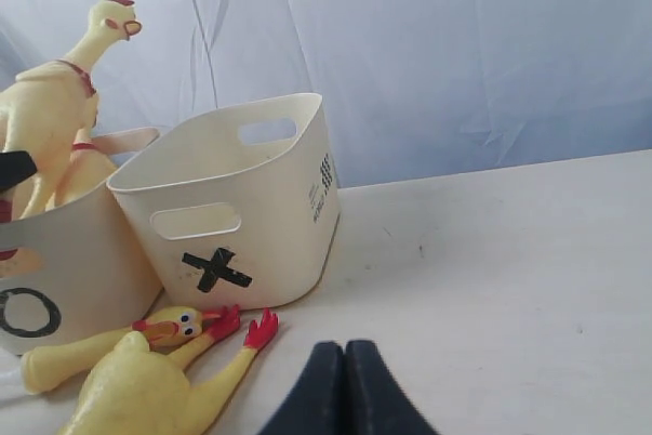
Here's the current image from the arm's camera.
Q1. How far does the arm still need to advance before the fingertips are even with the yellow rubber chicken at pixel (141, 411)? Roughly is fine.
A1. The axial distance from the jaws to the yellow rubber chicken at pixel (141, 411) is 7 inches.

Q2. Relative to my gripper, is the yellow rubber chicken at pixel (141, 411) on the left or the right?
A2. Horizontally, the yellow rubber chicken at pixel (141, 411) is offset from the gripper to the left.

